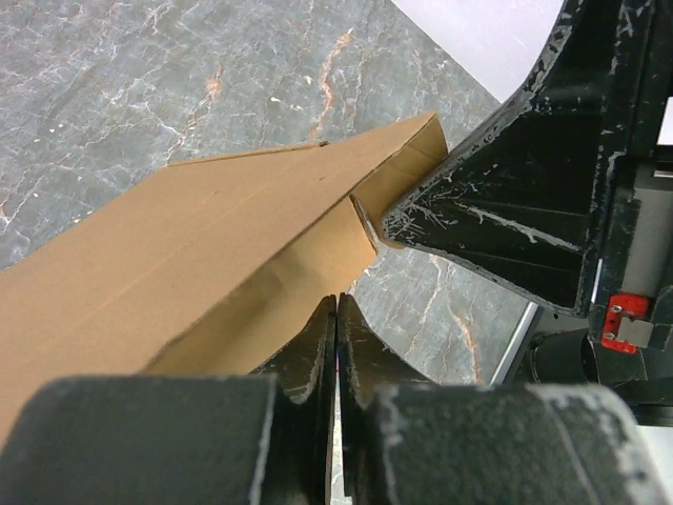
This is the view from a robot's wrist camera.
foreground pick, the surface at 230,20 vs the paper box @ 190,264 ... the paper box @ 190,264
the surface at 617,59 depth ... 7.8cm
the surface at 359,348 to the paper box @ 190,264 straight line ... 6.1cm
